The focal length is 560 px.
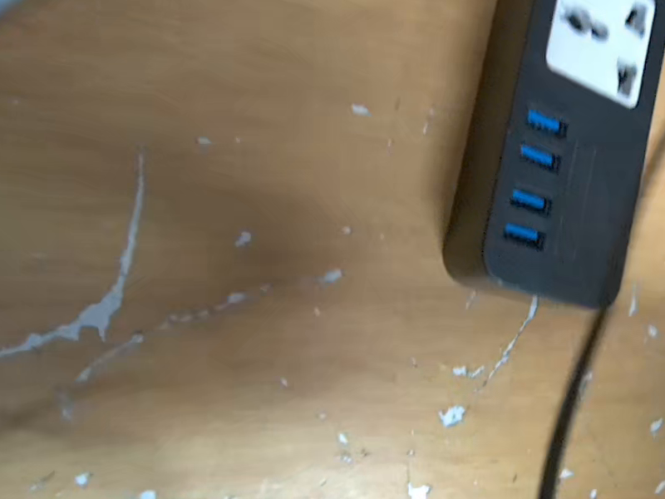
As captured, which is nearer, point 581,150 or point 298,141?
point 581,150

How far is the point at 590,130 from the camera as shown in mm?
154

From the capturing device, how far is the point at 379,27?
0.177 m

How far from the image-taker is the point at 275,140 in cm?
17.3

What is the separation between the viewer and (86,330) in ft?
0.545

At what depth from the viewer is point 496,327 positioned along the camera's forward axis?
0.182 m

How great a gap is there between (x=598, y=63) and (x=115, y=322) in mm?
148

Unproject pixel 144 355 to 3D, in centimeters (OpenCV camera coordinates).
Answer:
(-4.5, 2.6, 16.8)

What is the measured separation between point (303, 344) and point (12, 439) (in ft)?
0.223

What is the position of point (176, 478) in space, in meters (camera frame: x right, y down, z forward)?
(-0.038, 0.058, 0.168)

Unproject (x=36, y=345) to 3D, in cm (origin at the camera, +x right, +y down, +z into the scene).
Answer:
(-6.7, 2.2, 16.5)

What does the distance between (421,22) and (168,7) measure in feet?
0.224

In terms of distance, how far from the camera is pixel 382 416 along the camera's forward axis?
176mm

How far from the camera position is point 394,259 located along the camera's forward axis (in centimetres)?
17.7

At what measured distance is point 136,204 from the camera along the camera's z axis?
16.8 cm

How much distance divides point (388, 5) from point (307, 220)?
6.7cm

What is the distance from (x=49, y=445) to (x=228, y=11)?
0.113 m

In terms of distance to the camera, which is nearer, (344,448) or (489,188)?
(489,188)

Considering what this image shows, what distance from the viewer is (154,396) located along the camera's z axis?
168 mm

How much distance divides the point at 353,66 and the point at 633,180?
0.299ft
